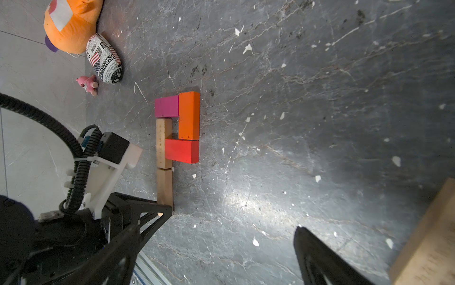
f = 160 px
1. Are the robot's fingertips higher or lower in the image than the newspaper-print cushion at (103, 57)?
lower
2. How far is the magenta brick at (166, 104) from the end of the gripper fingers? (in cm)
19.9
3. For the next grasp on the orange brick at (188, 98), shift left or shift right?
left
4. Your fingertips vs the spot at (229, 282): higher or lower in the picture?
higher
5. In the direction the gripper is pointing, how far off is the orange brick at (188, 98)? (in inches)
6.0
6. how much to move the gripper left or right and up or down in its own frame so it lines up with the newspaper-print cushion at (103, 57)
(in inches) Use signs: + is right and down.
-10.2, -3.5
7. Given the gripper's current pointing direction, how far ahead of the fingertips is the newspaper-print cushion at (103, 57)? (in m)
0.327
